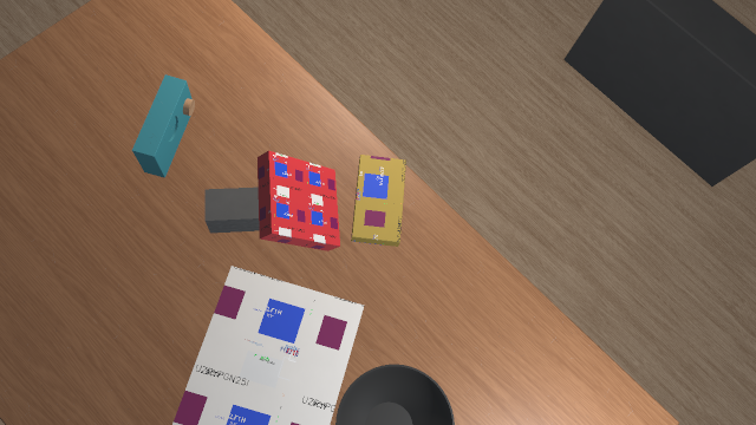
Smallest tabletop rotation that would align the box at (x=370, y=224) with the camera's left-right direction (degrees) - 85°
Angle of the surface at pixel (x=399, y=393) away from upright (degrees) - 43°
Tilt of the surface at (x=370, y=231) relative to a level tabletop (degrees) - 1°
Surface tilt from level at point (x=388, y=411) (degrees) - 0°
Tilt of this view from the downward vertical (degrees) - 21°
